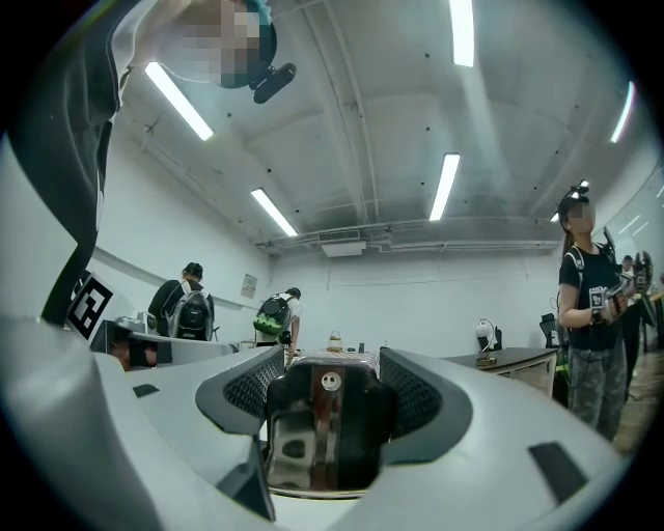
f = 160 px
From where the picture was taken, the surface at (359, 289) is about 3.3 metres away.
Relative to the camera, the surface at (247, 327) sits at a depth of 3.2 metres.
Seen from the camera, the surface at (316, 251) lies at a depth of 4.0 metres.
